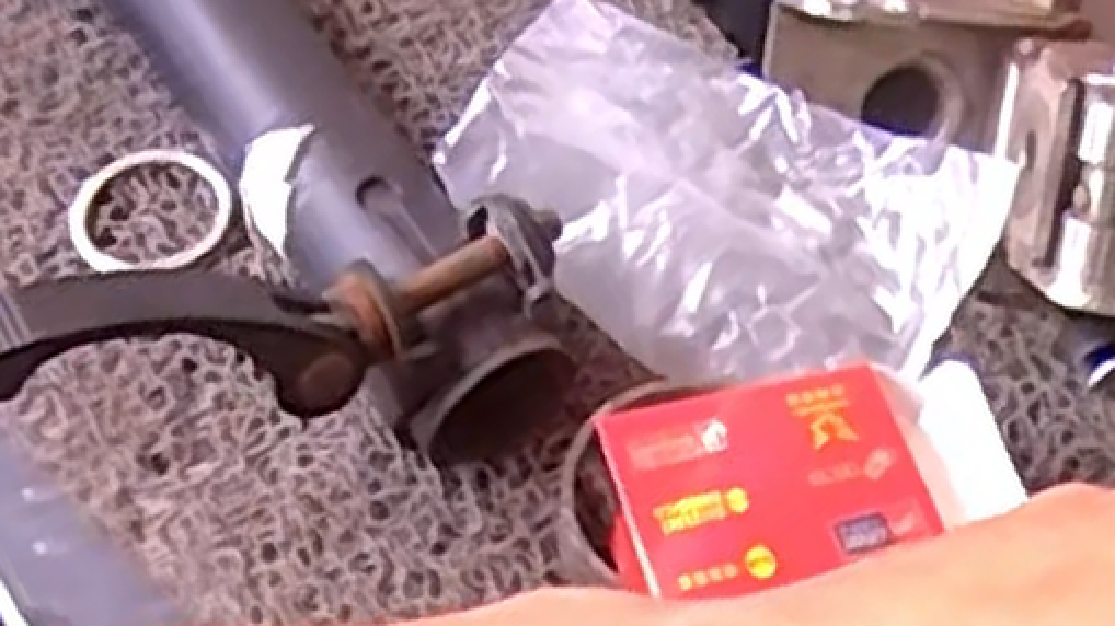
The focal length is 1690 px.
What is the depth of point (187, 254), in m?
0.377
